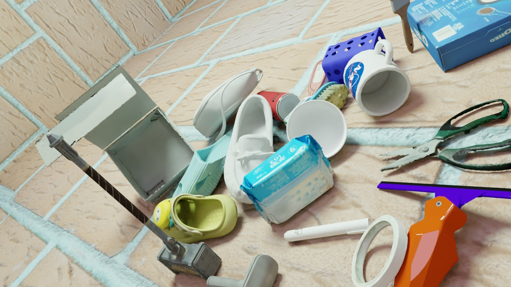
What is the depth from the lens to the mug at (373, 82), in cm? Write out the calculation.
Edge pixels: (360, 51), (396, 110)
True span parallel to the image plane: about 12.2 cm
Apparent span = sqrt((396 - 360)^2 + (110 - 51)^2) = 69 px
Focal length: about 370 px
Distance = focal length * true span / apparent span = 370 * 12.2 / 69 = 65.4 cm
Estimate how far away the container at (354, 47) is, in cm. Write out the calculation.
Edge pixels: (379, 27), (329, 81)
True span parallel to the image plane: about 15.2 cm
Apparent span = sqrt((379 - 329)^2 + (81 - 27)^2) = 74 px
Distance = focal length * true span / apparent span = 370 * 15.2 / 74 = 76.0 cm
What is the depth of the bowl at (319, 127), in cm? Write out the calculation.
Edge pixels: (289, 114), (345, 141)
True span parallel to the image plane: about 11.0 cm
Apparent span = sqrt((345 - 289)^2 + (141 - 114)^2) = 62 px
Distance = focal length * true span / apparent span = 370 * 11.0 / 62 = 65.6 cm
